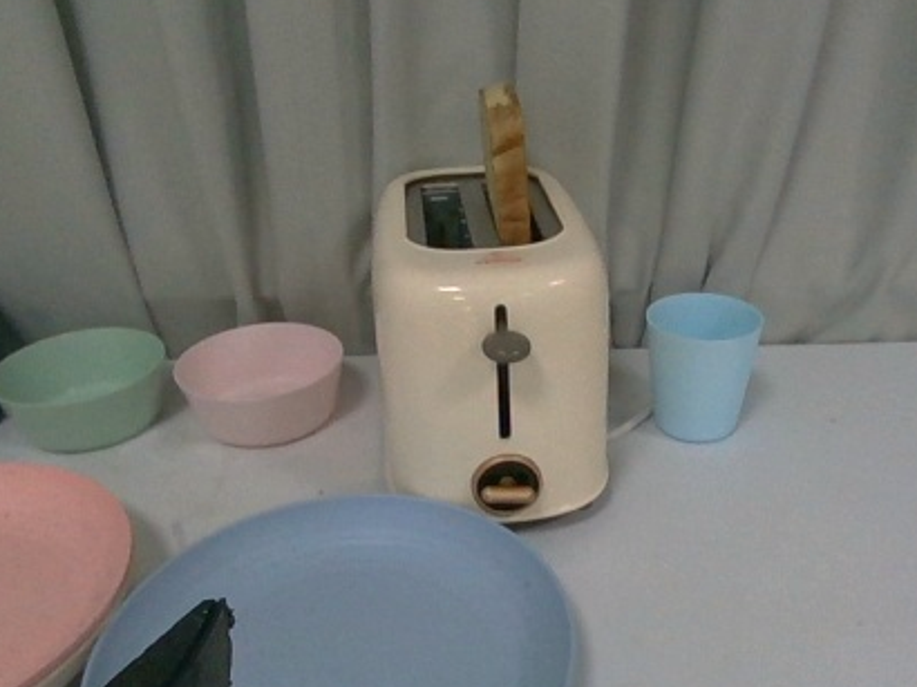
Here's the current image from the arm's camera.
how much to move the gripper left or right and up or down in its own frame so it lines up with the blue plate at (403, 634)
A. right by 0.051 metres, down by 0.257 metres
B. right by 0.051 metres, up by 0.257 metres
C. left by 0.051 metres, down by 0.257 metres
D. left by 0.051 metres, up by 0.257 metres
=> C. left by 0.051 metres, down by 0.257 metres
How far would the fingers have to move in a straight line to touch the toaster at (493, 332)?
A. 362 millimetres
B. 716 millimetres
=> A. 362 millimetres
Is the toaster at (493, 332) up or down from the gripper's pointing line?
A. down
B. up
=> A. down
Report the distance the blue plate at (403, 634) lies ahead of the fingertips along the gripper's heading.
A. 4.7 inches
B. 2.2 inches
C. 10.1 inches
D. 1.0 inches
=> C. 10.1 inches
